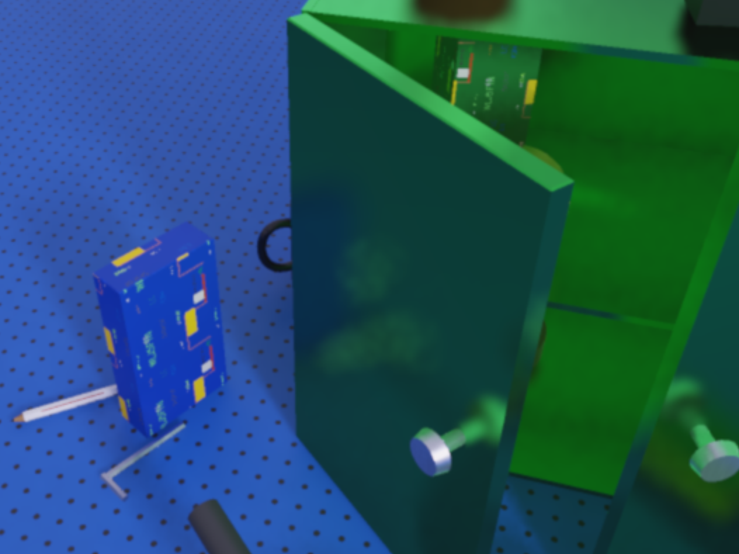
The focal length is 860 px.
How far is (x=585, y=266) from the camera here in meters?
0.64

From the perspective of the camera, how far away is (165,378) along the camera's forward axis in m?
0.73

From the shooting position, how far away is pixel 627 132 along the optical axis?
77.4cm

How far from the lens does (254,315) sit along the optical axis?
87.3cm

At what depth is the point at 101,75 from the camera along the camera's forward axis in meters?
1.26

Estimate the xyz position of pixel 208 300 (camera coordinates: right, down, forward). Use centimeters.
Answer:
(-13.6, 2.0, 72.4)

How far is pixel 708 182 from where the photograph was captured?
0.73 m

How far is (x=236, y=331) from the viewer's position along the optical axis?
2.805 ft

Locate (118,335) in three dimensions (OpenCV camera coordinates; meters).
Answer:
(-0.200, 0.047, 0.678)

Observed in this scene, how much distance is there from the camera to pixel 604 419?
782mm

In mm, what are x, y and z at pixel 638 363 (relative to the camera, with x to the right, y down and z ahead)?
(253, 81, 837)

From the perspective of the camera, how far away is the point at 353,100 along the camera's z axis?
48.1 centimetres

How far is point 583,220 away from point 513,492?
9.05 inches
